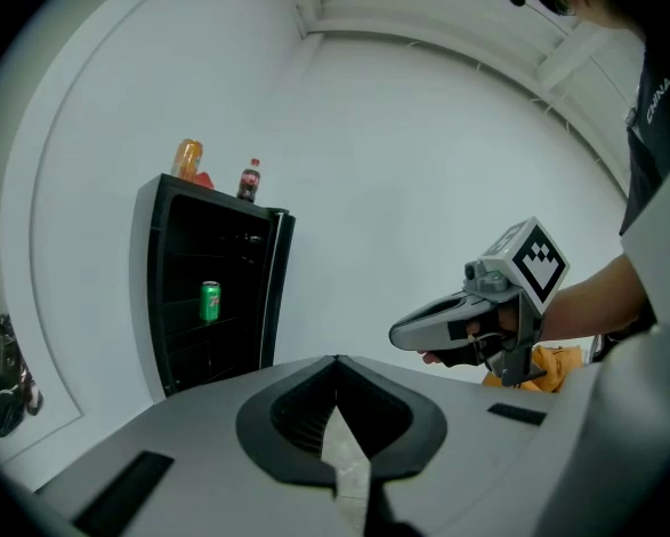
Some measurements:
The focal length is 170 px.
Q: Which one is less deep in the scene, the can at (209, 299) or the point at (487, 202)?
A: can at (209, 299)
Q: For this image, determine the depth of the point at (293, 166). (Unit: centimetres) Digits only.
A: 84.6
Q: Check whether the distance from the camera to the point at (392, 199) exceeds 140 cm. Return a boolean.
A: false
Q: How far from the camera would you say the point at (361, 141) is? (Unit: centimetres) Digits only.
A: 77.8
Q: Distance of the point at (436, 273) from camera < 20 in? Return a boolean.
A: false
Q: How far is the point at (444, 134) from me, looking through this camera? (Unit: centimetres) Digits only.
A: 70.9
